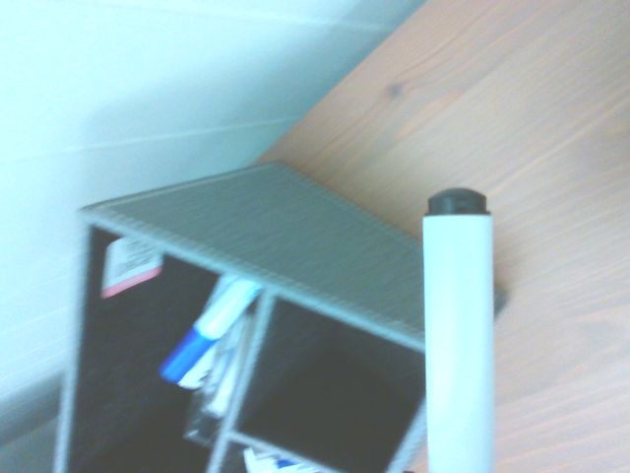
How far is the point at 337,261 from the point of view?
25.6 centimetres

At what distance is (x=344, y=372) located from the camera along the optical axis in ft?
1.105

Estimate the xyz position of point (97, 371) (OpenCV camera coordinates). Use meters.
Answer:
(-0.105, 0.067, 0.289)

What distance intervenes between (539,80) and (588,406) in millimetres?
155

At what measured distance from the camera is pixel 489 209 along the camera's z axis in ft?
0.948

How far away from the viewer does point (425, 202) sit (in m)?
0.303

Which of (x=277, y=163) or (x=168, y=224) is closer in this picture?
(x=168, y=224)

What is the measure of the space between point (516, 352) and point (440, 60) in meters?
0.148

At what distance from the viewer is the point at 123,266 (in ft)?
0.864

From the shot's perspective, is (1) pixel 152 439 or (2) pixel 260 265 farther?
(1) pixel 152 439

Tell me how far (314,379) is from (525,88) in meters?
0.180

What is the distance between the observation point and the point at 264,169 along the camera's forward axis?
320 mm

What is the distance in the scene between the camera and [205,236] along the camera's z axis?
0.772 feet

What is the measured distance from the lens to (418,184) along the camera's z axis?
0.303 metres

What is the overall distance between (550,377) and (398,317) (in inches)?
4.33

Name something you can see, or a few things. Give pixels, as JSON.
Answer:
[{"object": "slim white black-tipped marker", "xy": [457, 336]}]

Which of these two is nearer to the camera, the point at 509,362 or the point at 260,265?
the point at 260,265

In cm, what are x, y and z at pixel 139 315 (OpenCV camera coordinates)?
(-8.7, 4.2, 29.5)
